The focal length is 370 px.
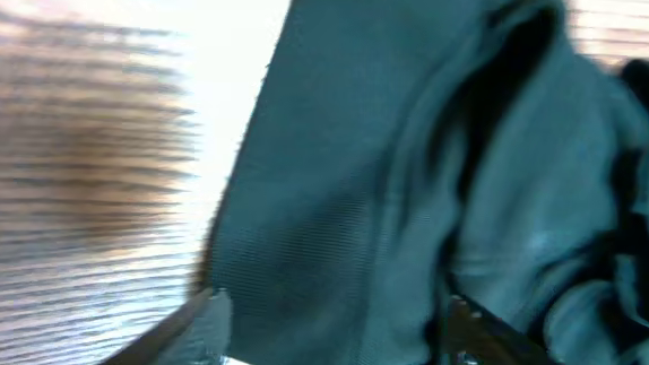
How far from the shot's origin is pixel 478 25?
137mm

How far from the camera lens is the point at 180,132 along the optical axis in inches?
4.71

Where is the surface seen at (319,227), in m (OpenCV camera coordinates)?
(-0.002, 0.016, 0.134)

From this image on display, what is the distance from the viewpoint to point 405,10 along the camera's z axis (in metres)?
0.14

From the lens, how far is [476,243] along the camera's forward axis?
14.1cm

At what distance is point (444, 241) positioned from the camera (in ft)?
0.47

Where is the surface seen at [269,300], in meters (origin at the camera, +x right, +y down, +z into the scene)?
(-0.019, 0.042, 0.132)

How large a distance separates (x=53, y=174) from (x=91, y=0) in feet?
0.17

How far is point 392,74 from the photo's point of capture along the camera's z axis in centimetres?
13.8

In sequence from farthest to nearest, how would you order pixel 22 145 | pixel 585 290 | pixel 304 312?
pixel 585 290, pixel 304 312, pixel 22 145

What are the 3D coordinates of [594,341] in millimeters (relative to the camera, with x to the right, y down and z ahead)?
(139, 82, 182)

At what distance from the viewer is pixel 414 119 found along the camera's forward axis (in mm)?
140

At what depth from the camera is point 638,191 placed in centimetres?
16.3

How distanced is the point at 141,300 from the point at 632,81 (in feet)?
0.75

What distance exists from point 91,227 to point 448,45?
139mm

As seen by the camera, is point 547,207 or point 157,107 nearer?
point 157,107

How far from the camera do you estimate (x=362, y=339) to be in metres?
0.14

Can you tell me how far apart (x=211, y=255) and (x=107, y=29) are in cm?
7.6

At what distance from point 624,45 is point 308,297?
214 mm

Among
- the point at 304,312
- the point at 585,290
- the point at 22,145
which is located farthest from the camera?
the point at 585,290

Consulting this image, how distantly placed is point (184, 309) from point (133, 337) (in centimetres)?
6.1

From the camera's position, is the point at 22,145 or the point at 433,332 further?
the point at 433,332

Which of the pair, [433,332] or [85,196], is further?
[433,332]
